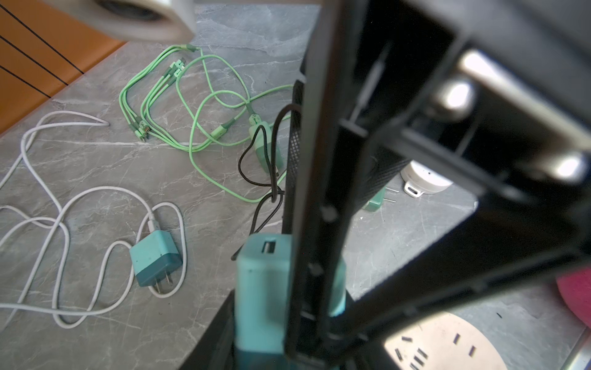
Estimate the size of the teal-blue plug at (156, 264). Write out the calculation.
Actual size ≈ 4.9 cm
Endpoints: (145, 237), (163, 279)
Size in the image = √((163 − 145)² + (279 − 237)²) = 46 px
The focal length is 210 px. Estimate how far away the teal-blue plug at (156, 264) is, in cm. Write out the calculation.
Distance from the camera = focal length × actual size ÷ size in the image = 210 × 4.9 ÷ 46 = 22.4 cm
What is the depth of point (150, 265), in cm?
22.7
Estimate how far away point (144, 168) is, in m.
0.299
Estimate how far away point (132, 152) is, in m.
0.311
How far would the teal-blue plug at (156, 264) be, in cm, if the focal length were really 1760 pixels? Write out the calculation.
Distance from the camera = focal length × actual size ÷ size in the image = 1760 × 4.9 ÷ 46 = 187.5 cm
